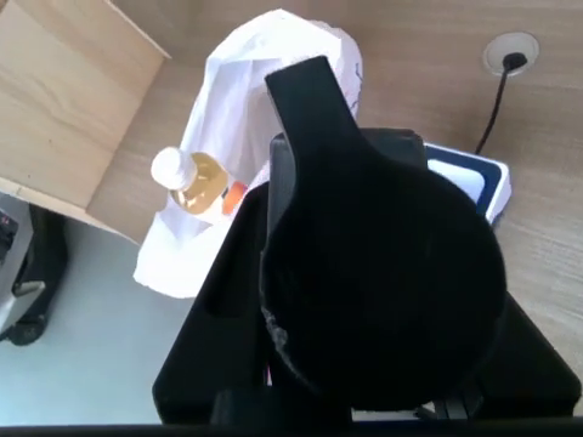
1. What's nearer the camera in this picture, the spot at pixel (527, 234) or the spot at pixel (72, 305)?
spot at pixel (527, 234)
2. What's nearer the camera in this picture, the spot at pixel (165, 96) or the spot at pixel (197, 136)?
spot at pixel (197, 136)
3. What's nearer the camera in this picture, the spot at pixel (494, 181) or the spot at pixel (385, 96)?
spot at pixel (494, 181)
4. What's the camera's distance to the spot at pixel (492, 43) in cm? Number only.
47.3
